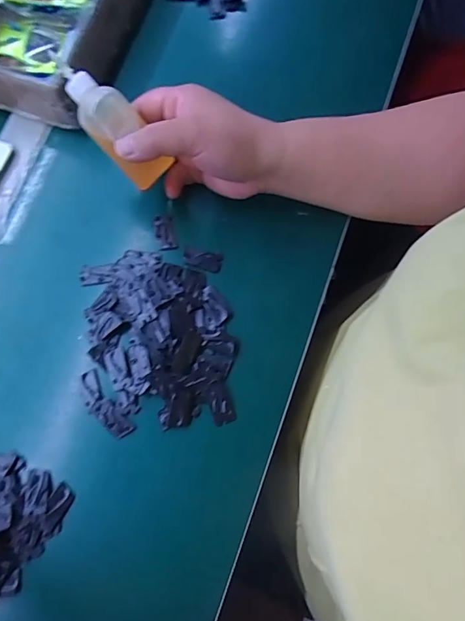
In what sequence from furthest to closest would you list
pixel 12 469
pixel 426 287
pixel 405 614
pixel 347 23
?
pixel 347 23 → pixel 12 469 → pixel 426 287 → pixel 405 614

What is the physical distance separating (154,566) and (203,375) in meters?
0.16

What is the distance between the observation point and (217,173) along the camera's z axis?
328 mm

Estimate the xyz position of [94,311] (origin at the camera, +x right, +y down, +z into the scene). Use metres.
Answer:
(-0.121, 0.003, 0.361)

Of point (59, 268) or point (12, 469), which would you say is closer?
point (12, 469)

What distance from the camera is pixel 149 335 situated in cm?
34.4

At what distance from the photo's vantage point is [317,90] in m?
0.62

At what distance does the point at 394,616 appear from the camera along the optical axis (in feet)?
0.52

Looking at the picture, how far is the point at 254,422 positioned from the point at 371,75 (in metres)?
0.54

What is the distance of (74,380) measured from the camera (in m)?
0.35

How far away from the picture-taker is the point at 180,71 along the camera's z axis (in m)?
0.57

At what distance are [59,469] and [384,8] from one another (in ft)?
1.96

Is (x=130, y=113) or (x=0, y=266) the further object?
(x=0, y=266)

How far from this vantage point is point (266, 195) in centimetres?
37.3

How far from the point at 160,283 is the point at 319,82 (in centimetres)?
43.1

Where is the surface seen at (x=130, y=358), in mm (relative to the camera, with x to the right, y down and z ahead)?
(-86, 42, 347)

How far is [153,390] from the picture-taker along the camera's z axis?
33.7 cm

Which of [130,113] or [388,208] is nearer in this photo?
[130,113]

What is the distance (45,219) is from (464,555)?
0.40 metres

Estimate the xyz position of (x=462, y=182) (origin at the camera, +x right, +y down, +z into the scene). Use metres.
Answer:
(0.181, -0.099, 0.338)

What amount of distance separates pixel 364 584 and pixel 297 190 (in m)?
0.28

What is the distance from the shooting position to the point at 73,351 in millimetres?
355

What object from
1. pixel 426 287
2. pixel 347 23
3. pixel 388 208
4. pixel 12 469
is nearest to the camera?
pixel 426 287
